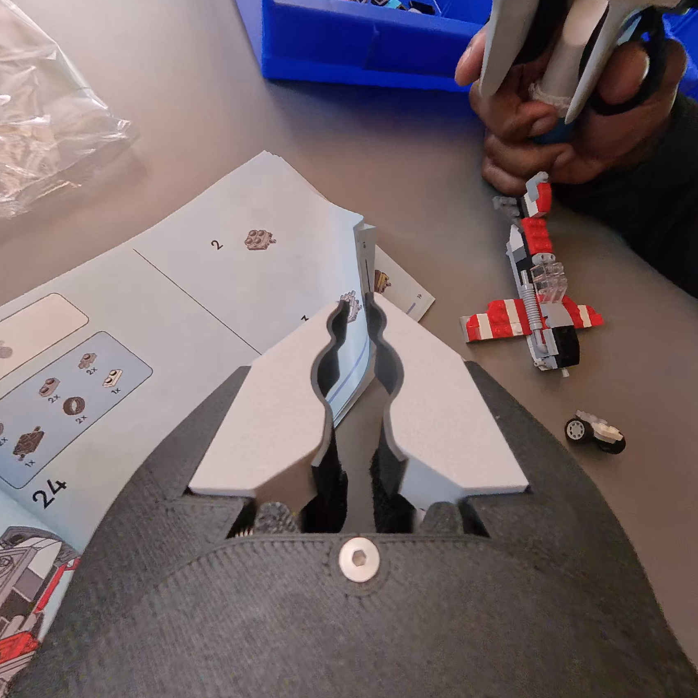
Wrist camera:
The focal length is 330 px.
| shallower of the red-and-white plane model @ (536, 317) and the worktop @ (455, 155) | the red-and-white plane model |
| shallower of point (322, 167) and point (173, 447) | point (173, 447) |
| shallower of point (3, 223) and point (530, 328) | point (3, 223) |
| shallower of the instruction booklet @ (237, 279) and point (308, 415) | point (308, 415) |
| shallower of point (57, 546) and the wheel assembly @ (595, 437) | point (57, 546) |
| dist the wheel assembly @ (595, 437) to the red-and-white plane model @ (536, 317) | 3 inches |
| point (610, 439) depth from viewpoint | 7 inches |
